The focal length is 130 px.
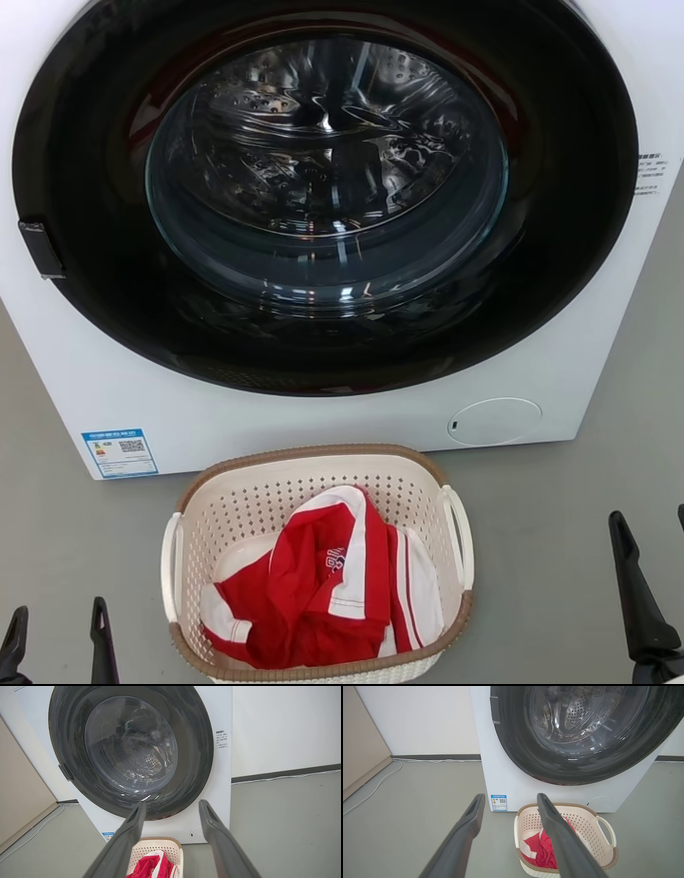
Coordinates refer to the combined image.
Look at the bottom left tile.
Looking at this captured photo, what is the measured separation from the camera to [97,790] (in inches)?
17.58

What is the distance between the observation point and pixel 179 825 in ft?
1.732

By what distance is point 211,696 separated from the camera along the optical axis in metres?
0.299

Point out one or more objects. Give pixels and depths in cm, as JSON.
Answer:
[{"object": "basket", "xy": [151, 848], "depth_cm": 50.2}]

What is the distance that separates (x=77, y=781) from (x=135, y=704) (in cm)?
30.9

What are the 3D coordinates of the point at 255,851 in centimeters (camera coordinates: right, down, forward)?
(33.6, 27.3, 51.3)

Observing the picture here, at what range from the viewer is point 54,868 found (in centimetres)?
57.0

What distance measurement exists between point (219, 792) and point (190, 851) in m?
0.298

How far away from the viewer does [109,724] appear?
39.9 centimetres

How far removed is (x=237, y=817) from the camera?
66.7cm

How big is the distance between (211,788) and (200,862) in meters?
0.306

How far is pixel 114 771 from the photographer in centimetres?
45.6

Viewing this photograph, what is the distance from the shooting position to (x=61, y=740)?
381 mm

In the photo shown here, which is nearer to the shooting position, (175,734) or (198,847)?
(175,734)

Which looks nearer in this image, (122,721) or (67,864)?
(122,721)

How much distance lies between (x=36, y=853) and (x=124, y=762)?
75.2cm

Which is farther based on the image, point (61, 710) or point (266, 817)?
point (266, 817)

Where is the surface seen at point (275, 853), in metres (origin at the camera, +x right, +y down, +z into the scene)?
(0.404, 0.271, 0.491)
